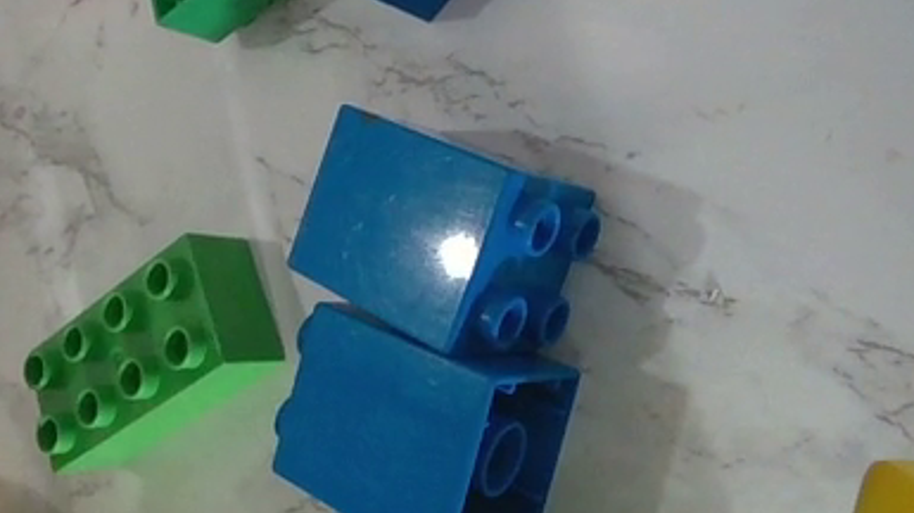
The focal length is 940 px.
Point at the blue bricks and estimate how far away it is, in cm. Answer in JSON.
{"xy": [438, 222], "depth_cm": 15.2}
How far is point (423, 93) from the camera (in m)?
0.197
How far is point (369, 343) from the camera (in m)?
0.156
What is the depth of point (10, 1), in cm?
29.9
